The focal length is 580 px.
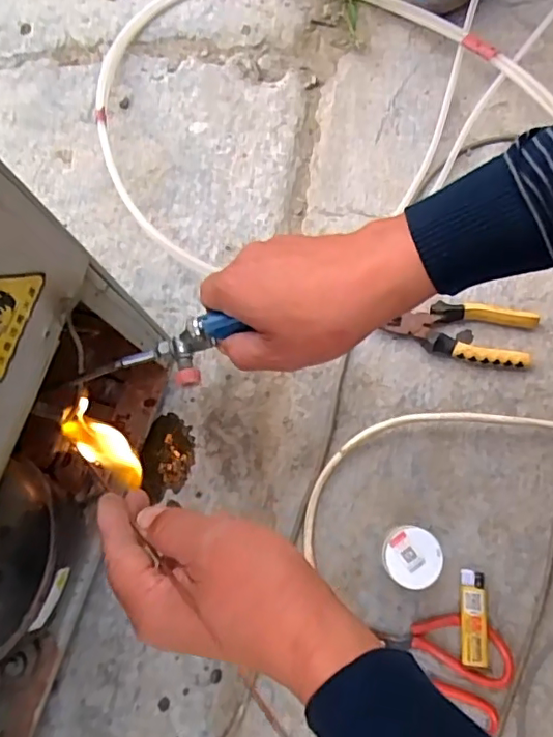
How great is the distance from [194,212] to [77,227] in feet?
0.506

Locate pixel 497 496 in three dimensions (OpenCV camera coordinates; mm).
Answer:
(229, 130, 596)

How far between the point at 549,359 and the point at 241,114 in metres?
0.484

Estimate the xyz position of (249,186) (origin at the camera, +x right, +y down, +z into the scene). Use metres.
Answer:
(-0.033, -0.226, 0.699)

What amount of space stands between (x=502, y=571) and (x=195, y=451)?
33.5 centimetres

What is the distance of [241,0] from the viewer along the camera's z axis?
2.519 ft

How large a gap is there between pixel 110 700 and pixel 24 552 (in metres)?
0.229

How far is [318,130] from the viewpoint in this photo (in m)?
0.713

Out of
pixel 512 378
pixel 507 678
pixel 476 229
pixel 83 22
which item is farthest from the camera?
pixel 83 22

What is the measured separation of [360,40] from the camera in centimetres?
72.3

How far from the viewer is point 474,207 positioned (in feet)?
0.955

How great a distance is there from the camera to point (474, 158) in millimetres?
686

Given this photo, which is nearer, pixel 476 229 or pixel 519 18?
pixel 476 229

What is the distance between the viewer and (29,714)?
1.833 ft

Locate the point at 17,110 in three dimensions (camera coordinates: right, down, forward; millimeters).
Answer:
(-346, -348, 767)

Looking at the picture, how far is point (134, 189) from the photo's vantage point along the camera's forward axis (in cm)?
71.2

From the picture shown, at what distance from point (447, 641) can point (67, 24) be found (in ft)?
2.967

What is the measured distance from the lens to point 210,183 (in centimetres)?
70.2

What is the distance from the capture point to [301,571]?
31.0cm

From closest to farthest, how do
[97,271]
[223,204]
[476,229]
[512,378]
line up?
[476,229]
[97,271]
[512,378]
[223,204]

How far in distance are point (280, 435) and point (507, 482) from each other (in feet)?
0.794

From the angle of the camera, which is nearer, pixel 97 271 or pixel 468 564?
pixel 97 271

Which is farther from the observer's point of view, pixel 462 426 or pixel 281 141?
pixel 281 141
